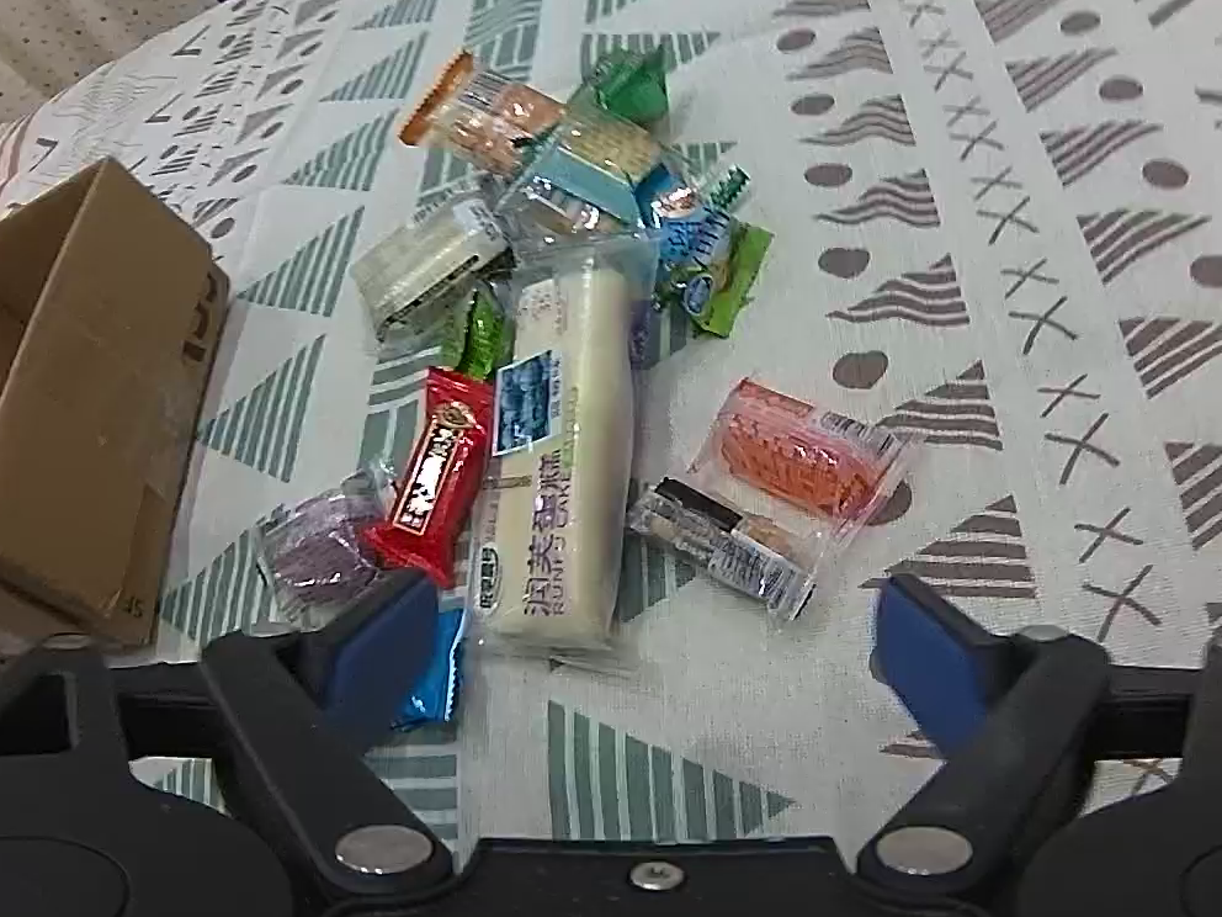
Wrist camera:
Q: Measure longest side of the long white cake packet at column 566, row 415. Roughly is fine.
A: 0.12 m
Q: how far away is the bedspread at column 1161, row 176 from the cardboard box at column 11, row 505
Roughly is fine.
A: 0.41 m
